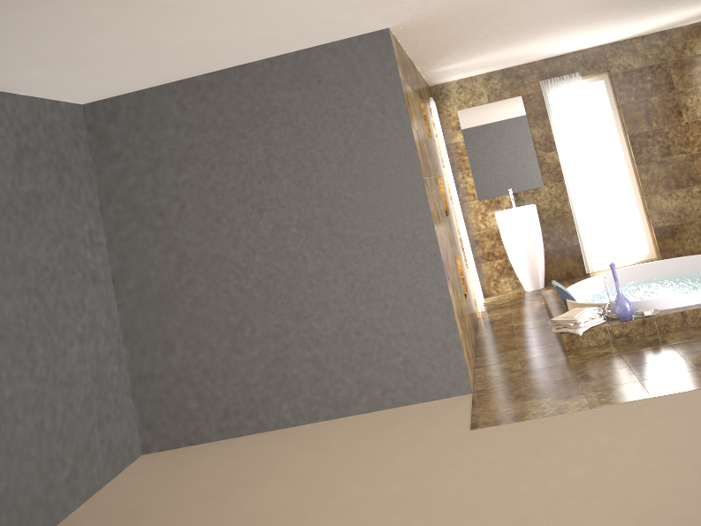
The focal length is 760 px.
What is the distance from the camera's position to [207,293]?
554 cm

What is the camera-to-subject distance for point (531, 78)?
8622 millimetres

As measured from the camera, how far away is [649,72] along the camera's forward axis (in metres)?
8.39

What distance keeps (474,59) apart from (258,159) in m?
3.10

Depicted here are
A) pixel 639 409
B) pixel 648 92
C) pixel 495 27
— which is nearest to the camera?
pixel 639 409

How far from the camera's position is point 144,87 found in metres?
5.40

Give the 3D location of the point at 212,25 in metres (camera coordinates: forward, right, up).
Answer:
(4.08, -0.77, 1.30)

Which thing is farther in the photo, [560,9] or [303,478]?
[560,9]

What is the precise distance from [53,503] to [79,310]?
3.67 ft

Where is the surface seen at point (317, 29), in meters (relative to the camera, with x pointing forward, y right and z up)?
(4.71, -0.21, 1.47)

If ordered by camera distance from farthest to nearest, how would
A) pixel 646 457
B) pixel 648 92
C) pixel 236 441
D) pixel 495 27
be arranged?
pixel 648 92 → pixel 495 27 → pixel 236 441 → pixel 646 457

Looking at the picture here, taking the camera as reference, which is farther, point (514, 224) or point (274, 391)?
point (514, 224)

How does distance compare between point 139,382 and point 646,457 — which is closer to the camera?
point 646,457

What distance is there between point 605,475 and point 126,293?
347 cm

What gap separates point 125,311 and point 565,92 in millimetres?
5462

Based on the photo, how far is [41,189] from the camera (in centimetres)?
492

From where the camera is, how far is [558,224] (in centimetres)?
878

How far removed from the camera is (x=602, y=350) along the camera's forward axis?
5.57 meters

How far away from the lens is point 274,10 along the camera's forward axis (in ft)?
13.2

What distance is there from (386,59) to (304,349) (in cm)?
206

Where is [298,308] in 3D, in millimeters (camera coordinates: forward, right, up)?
(5441, -354, -296)

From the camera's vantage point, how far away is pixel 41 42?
12.3 feet

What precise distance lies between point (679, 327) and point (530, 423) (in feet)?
5.95
